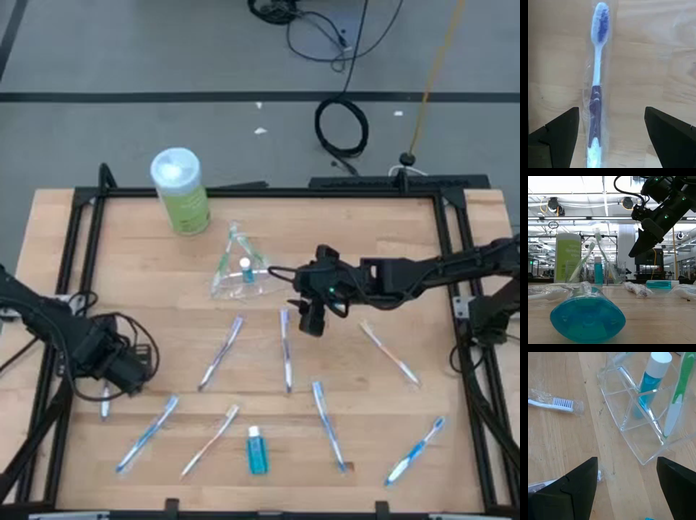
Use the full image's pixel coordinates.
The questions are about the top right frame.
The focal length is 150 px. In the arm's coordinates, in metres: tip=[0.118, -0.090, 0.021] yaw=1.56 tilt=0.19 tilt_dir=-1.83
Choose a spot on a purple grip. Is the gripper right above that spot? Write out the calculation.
Purple grip: pixel (595, 88)
Where the gripper would land: (615, 94)
Error right in the picture ~ -0.019 m
Error up in the picture ~ 0.005 m
Picture right, in the arm's axes = (cos(yaw), sin(yaw)) = (cos(1.56), sin(1.56)) = (0.011, 1.000)
Picture up, in the arm's axes = (-sin(yaw), cos(yaw)) = (-1.000, 0.011)
Move = error right * picture right + error up * picture up = -0.019 * (0.011, 1.000) + 0.005 * (-1.000, 0.011) = (-0.005, -0.019) m
Target = tip + move = (0.118, -0.090) + (-0.005, -0.019) = (0.113, -0.109) m
Length of the move = sqrt((-0.005)**2 + (-0.019)**2) = 0.01965 m
Lined up (within 0.02 m)? 0.01965 < 0.02, so yes
